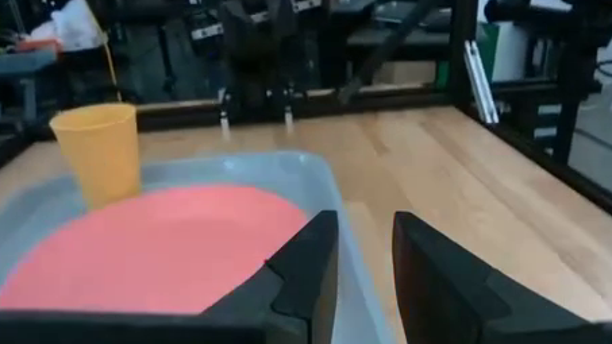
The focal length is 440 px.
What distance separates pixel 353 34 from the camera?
113.8 centimetres

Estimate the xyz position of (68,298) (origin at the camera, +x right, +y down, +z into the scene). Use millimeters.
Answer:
(-187, 100, 355)

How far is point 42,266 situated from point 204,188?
0.164 meters

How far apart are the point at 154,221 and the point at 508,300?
434mm

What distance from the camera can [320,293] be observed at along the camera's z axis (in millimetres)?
65

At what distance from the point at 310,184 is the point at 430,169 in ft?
0.536

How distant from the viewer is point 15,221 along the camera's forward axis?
1.527 ft

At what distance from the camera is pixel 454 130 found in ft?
2.273

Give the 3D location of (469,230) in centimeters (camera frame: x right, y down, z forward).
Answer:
(16.8, 5.9, 44.4)

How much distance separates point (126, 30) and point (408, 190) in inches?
128.01

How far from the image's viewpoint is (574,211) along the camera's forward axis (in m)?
0.465

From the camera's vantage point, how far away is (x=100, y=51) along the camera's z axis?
2.171 metres

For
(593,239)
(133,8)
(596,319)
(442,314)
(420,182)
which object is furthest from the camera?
(133,8)

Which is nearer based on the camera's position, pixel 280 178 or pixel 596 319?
pixel 596 319

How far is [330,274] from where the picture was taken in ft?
0.252

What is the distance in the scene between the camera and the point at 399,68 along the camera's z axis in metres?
1.082

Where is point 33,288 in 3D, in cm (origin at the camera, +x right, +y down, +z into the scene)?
(-21.6, 9.2, 35.8)

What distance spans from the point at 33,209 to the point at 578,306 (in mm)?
545

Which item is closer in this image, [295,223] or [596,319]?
[596,319]

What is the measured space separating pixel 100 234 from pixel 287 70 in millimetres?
425

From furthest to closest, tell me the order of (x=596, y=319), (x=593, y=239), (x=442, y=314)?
(x=593, y=239), (x=596, y=319), (x=442, y=314)

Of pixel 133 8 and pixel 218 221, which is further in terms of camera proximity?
pixel 133 8

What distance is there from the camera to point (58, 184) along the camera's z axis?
0.530m
